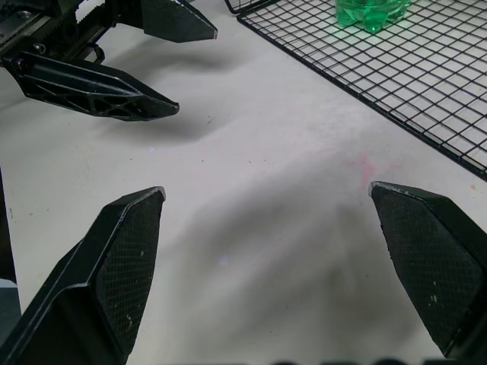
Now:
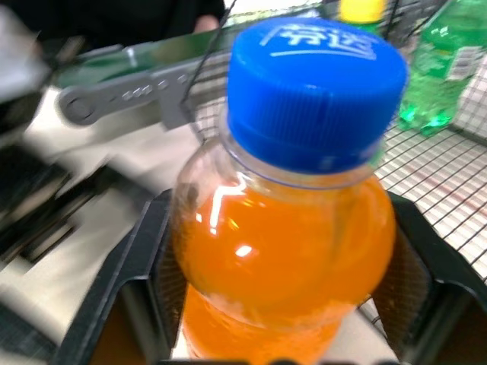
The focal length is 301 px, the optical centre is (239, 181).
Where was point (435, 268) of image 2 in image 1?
out of view
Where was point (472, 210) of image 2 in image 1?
out of view
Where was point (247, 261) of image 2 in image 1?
out of view
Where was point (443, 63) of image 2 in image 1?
out of view
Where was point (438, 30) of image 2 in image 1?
out of view
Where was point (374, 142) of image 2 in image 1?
out of view
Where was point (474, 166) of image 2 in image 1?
out of view
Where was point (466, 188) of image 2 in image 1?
out of view
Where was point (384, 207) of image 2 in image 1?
out of view
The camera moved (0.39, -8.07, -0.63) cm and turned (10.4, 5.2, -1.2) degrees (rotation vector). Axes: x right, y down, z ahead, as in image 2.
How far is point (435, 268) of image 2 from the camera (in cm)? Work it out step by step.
Same point in image 1: out of view, so can't triangulate
Depth by eye: about 6.1 cm
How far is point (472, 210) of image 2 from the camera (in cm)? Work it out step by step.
Same point in image 1: out of view, so can't triangulate
Depth by eye: about 24.7 cm
